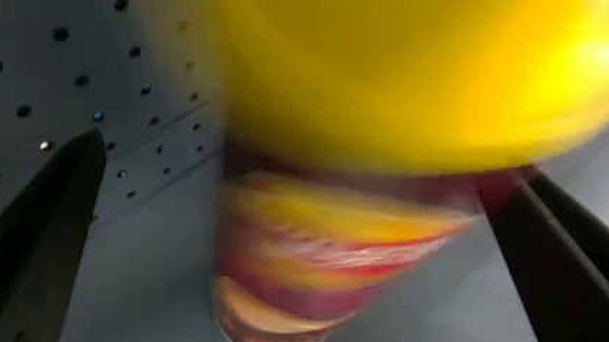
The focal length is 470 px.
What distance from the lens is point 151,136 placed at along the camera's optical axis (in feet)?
0.787

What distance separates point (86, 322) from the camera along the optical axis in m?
0.242

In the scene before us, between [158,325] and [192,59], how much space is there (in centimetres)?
14.0

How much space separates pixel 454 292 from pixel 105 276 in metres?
0.192

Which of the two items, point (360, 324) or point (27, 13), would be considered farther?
point (360, 324)

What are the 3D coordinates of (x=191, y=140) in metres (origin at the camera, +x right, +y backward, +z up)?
(-0.065, -0.266, 0.017)

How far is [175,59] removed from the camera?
210mm

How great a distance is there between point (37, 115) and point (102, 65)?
0.033 m

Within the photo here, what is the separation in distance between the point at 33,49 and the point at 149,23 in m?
0.046

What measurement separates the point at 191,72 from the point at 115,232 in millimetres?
109

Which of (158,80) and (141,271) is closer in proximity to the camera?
(158,80)

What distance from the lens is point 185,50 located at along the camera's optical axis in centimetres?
21.0

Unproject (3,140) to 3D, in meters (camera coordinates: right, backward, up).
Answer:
(-0.120, -0.176, 0.012)

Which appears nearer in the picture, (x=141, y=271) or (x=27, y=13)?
(x=27, y=13)

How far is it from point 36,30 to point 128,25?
0.035 metres

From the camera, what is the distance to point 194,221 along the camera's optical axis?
0.894 ft

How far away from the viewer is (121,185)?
0.819 feet

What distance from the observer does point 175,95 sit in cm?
22.9

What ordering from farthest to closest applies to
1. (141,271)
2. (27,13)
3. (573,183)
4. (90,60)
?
(573,183) → (141,271) → (90,60) → (27,13)

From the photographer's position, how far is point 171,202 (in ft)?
0.908

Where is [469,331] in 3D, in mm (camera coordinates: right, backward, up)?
(84, -251, -82)

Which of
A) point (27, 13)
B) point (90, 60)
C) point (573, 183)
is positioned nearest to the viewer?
point (27, 13)

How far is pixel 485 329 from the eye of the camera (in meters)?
0.252
